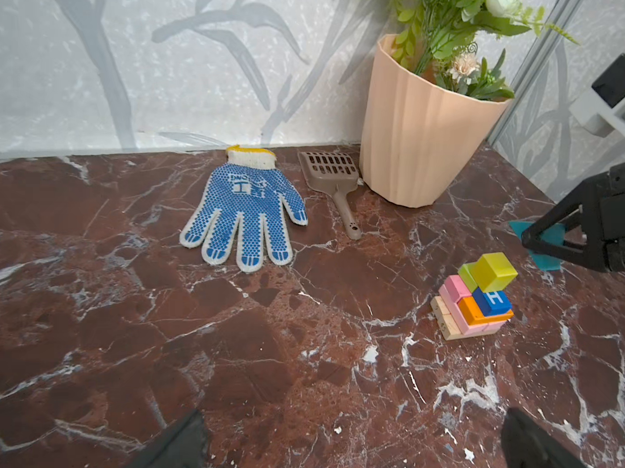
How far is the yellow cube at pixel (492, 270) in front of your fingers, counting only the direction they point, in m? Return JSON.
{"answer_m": 0.217}

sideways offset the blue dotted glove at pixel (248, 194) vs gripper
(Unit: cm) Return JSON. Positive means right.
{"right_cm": -13.9}

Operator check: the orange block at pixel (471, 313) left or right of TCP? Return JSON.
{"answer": "right"}

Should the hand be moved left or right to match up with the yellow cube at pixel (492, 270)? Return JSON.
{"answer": "right"}

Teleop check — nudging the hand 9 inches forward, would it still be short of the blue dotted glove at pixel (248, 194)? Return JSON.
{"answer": true}

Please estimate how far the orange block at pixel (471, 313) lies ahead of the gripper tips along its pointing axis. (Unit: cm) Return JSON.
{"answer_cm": 21.0}

